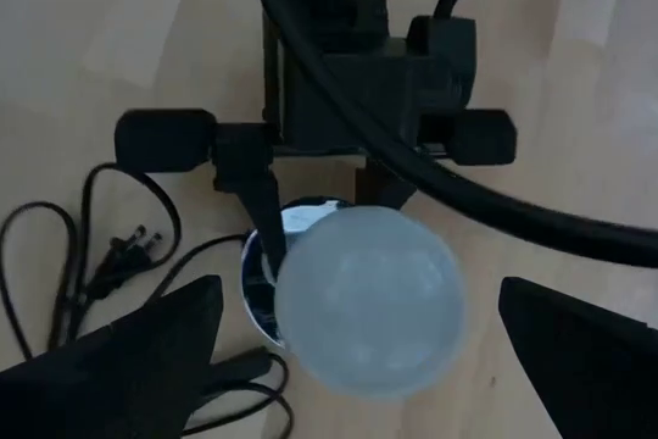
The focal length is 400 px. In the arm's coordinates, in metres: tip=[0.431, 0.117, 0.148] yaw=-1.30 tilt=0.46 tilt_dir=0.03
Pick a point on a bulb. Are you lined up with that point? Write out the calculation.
Bulb: at (368, 299)
Going straight down, the gripper lands at: (350, 285)
Offset right in the picture ≈ 0.005 m
Offset up in the picture ≈ -0.004 m
Picture right, in the arm's axes = (cos(yaw), sin(yaw)) = (cos(-1.30), sin(-1.30)) = (0.267, -0.964)
Picture up, in the arm's axes = (-sin(yaw), cos(yaw)) = (0.964, 0.267)
Move = offset right × picture right + offset up × picture up = 0.005 × (0.267, -0.964) + (-0.004) × (0.964, 0.267) = (-0.003, -0.006) m
New position = tip + move = (0.431, 0.117) + (-0.003, -0.006) = (0.428, 0.111) m
Distance to move = √((-0.003)² + (-0.006)²) = 0.007 m
Lined up (within 0.02 m)? 0.007 < 0.02, so yes
